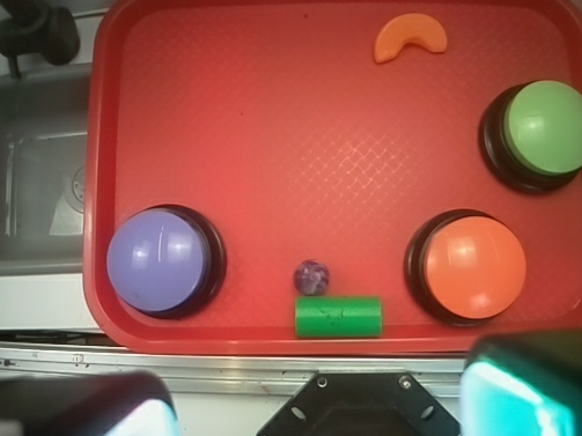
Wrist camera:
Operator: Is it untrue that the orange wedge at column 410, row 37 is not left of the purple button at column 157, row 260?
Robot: no
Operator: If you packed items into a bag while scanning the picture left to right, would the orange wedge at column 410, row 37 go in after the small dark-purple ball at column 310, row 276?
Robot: yes
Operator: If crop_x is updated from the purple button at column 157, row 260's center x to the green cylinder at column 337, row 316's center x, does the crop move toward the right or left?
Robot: right
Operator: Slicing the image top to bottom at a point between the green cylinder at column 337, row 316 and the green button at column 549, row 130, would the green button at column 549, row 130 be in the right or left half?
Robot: right
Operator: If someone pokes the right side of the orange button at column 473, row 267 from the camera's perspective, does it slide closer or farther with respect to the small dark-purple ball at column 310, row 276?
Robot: closer
